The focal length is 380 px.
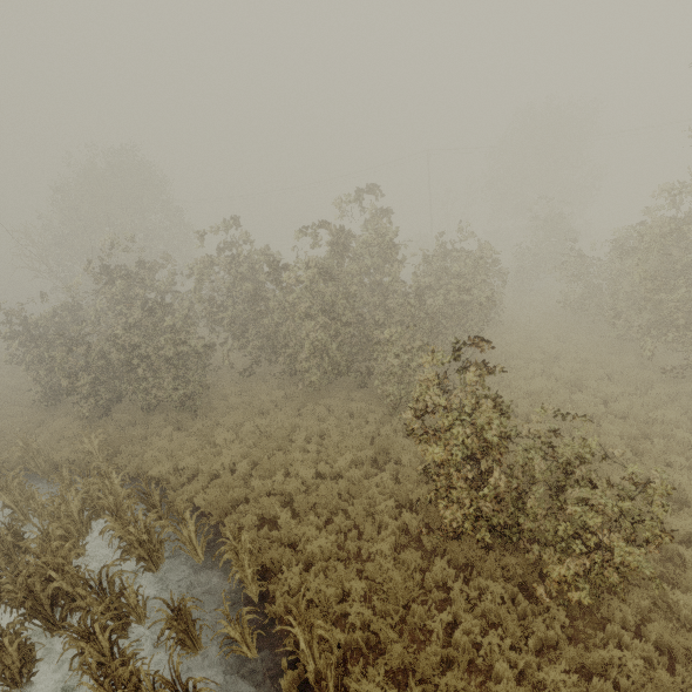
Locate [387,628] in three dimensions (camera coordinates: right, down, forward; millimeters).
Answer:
(711, 4795, 6398)

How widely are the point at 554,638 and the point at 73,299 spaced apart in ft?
73.6

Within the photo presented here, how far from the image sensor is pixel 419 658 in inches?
232

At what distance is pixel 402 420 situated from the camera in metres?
12.0

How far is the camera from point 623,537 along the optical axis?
5255 mm

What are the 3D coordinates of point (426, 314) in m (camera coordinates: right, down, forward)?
(3.15, -1.22, 14.60)

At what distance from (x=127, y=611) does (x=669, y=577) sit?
32.9 feet

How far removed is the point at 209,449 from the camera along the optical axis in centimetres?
1269

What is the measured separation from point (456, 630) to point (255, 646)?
3521mm

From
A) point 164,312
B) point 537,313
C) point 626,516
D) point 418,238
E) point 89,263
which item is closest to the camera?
point 626,516

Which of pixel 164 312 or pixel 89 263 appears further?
pixel 89 263

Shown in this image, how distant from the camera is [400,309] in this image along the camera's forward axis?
568 inches

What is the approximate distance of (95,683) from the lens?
18.4ft

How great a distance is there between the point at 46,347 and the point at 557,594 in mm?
20031

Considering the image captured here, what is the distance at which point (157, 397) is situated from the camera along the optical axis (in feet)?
46.9

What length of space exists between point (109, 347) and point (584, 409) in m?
17.3

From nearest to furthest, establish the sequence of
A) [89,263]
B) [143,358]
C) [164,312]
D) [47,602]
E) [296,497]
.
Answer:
[47,602], [296,497], [143,358], [164,312], [89,263]

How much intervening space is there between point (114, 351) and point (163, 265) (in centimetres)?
623

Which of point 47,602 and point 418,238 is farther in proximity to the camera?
point 418,238

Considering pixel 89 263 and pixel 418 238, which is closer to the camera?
pixel 89 263

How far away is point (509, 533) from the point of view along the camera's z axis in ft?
22.2

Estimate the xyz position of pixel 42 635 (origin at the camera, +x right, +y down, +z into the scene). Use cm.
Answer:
(-625, 596, 795)

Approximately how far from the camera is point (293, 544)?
8.77 m
